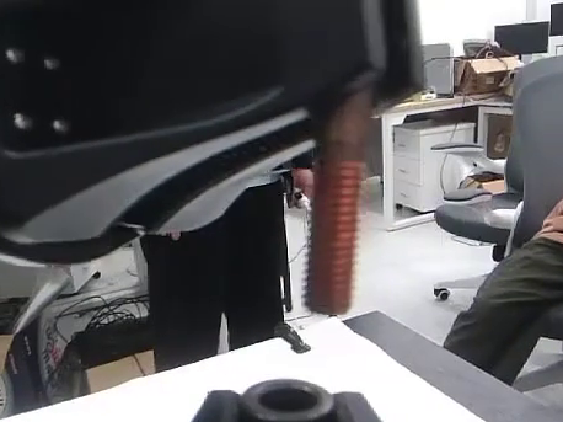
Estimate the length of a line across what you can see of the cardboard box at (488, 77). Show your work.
True size ≈ 18.7 cm
Opposite edges: (487, 58), (489, 92)
Size in the image = √((489 − 487)² + (92 − 58)²) = 34 px
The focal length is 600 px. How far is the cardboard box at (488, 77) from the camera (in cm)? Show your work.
Distance = focal length × true size ÷ size in the image = 600 × 18.7 ÷ 34 = 330.0 cm
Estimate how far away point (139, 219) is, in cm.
12.5
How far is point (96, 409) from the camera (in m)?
0.68
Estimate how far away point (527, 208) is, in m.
1.75
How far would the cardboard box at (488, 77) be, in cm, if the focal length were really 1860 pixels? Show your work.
Distance = focal length × true size ÷ size in the image = 1860 × 18.7 ÷ 34 = 1023.0 cm
